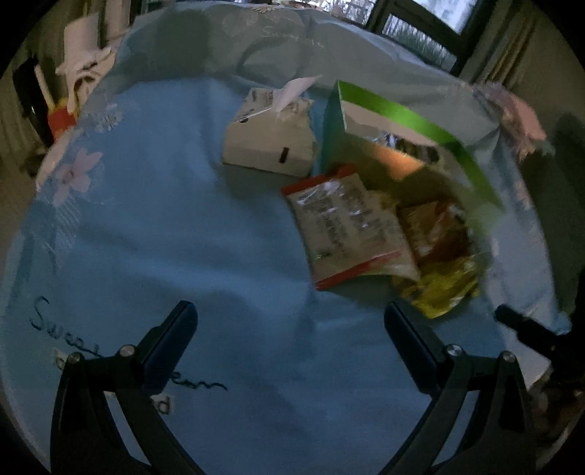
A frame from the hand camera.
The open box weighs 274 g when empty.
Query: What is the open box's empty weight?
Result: The open box weighs 274 g when empty.
Query: Quick check: how far is the point at (463, 190) from the white tissue pack at pixel (271, 139)? Give it in cm. Round it. Number only.
Result: 21
Query: What is the depth value of the brown packet at pixel (439, 234)? Give it in cm. Round it. Number only.
Result: 19
Query: Find the depth of the white tissue pack at pixel (271, 139). Give it in cm. Round it. Number only.
Result: 19
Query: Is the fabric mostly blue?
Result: Yes, mostly blue.
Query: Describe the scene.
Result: Several small packets lie on a blue patterned cloth, next to an open box with green edges. A pale pack with a white tuft on top sits to the left of the box. Dark gripper fingers reach in from the bottom of the view.
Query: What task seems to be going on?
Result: Probably picking up or sorting packets.
